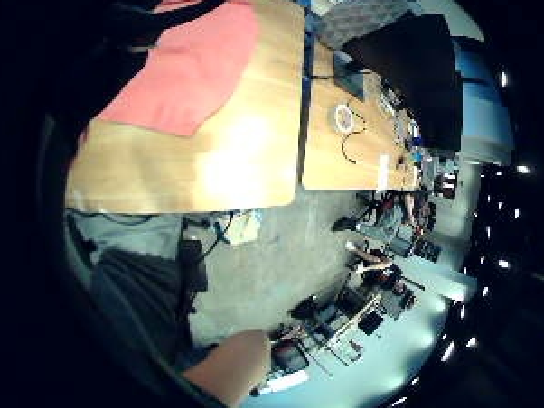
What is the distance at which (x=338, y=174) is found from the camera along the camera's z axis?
0.52m

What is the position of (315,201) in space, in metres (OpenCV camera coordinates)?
(0.479, -0.025, 1.503)

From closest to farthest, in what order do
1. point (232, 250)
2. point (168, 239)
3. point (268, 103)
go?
1. point (268, 103)
2. point (168, 239)
3. point (232, 250)

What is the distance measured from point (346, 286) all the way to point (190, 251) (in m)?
2.94

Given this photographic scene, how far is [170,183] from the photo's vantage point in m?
0.26

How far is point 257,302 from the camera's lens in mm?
1508

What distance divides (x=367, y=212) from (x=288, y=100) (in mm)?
2099

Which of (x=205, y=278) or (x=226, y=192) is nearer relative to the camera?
(x=226, y=192)

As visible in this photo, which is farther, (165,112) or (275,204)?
(275,204)

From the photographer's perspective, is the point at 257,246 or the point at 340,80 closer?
the point at 340,80

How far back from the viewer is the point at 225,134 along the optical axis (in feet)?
0.90

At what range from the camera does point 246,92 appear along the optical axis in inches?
10.22

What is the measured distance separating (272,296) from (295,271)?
0.44 m

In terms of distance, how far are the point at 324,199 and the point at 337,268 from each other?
1.27 m

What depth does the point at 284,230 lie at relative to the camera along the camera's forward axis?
1415mm

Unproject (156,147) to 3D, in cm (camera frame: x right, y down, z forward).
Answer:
(-24.4, -11.1, 22.3)

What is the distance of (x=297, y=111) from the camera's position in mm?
323

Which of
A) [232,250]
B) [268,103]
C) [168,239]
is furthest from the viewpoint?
[232,250]

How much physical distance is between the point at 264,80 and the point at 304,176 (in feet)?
1.02

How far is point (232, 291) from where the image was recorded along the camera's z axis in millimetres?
1329

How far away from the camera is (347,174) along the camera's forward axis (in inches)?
21.28

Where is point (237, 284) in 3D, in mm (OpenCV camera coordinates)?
(-359, 842, 1335)

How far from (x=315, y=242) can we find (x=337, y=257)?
0.64m
